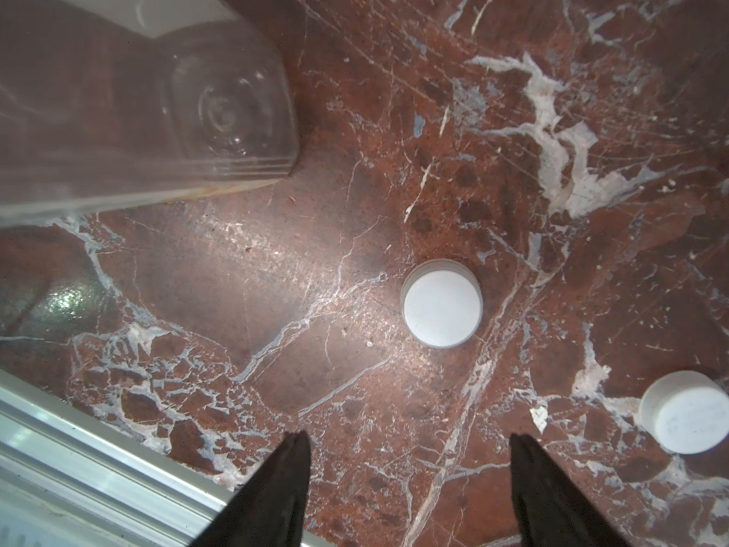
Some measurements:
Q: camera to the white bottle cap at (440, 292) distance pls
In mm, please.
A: 153 mm
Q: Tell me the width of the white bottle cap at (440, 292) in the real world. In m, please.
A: 0.04 m
